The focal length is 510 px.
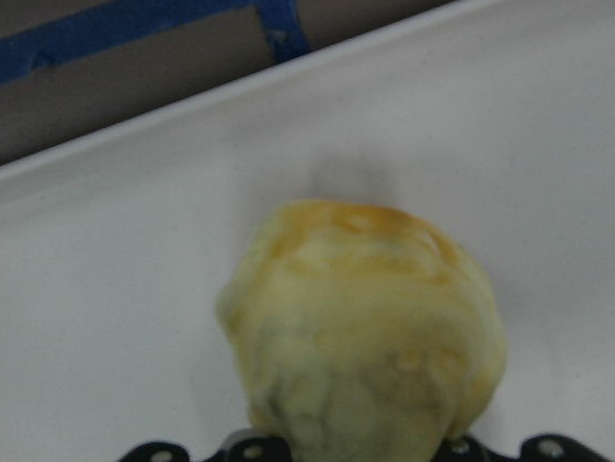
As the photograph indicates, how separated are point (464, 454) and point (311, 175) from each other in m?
0.07

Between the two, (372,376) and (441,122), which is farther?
(441,122)

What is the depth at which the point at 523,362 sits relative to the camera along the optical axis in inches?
6.12

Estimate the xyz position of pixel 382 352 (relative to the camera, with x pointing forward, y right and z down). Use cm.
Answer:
(11.0, 1.6, 2.6)

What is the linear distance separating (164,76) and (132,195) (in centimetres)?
3.2

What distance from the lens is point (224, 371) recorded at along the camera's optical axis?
15.2cm

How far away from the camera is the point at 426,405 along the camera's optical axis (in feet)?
0.36

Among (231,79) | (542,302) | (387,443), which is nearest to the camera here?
(387,443)

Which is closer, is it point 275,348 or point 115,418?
point 275,348

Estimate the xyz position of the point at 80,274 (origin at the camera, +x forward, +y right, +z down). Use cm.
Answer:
(14.0, -6.3, 1.2)

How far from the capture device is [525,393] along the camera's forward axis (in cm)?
15.9

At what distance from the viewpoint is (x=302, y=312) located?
116 millimetres

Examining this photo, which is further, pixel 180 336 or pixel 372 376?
pixel 180 336

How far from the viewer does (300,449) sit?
110mm

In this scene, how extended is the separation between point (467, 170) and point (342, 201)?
1.35 inches

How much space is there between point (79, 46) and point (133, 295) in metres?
0.07

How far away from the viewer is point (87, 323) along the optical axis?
14.5cm

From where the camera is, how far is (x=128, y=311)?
0.474 ft

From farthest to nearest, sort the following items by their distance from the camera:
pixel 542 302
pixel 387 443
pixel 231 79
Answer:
1. pixel 542 302
2. pixel 231 79
3. pixel 387 443

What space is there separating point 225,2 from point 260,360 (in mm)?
86

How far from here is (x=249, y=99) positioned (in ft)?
0.42

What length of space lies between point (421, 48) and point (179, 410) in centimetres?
12.4

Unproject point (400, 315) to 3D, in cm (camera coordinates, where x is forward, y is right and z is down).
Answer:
(11.3, 2.1, 1.9)
